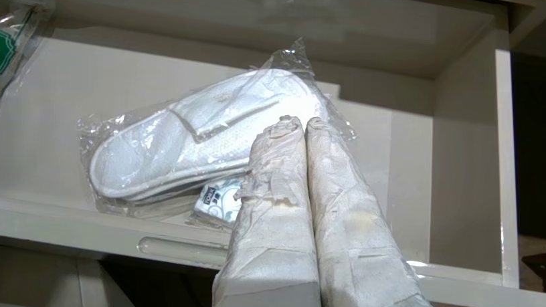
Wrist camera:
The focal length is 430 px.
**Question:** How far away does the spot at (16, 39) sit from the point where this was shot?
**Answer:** Around 20.7 inches.

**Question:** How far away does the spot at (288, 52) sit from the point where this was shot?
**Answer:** Around 19.0 inches.

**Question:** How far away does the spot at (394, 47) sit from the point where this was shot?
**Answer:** Around 20.2 inches.

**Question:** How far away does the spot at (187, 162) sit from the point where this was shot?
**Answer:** Around 18.0 inches.

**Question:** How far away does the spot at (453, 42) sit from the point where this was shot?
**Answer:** Around 19.1 inches.

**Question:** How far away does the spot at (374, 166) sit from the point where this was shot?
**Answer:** Around 21.0 inches.

